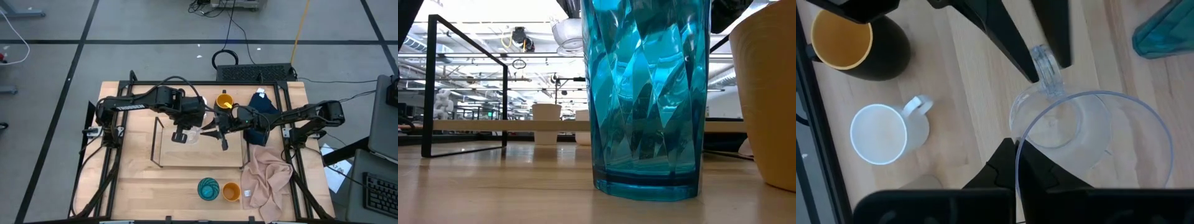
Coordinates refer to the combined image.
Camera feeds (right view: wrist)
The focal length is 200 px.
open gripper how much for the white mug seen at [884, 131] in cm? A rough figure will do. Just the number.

7

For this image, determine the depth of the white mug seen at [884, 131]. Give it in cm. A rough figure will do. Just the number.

29

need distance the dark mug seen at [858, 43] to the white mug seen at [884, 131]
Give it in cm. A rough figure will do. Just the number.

14

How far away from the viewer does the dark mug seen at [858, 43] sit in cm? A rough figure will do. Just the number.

29

